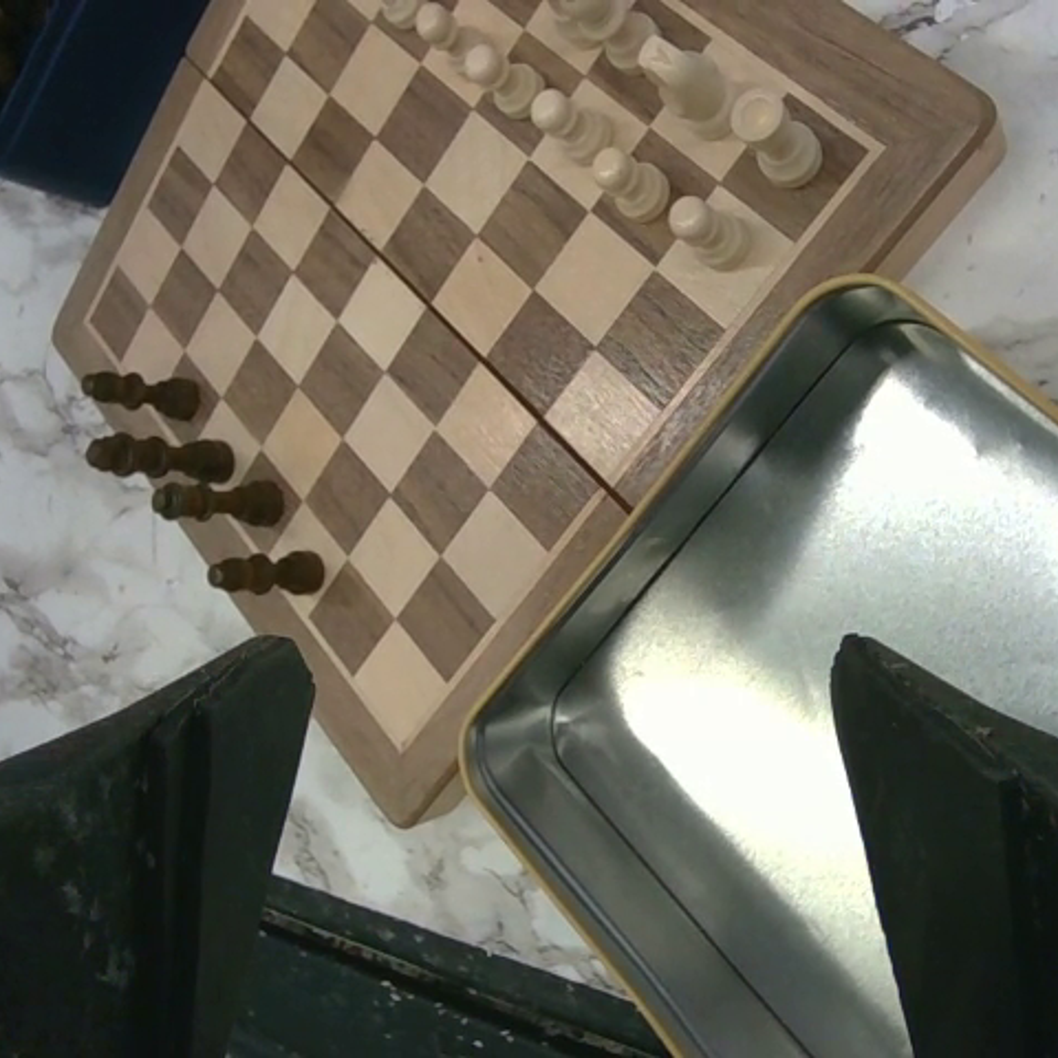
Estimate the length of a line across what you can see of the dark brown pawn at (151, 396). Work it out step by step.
Physical span ≈ 4.3 cm
Opposite edges: (81, 387), (199, 402)
Span in pixels = √((199 − 81)² + (402 − 387)²) = 119 px
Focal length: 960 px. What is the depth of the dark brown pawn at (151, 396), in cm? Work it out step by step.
Distance = focal length × physical span ÷ span in pixels = 960 × 4.3 ÷ 119 = 34.7 cm
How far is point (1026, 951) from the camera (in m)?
0.08
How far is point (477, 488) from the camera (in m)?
0.31
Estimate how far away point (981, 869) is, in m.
0.09
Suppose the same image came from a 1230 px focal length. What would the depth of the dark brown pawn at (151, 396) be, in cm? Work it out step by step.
Distance = focal length × physical span ÷ span in pixels = 1230 × 4.3 ÷ 119 = 44.4 cm
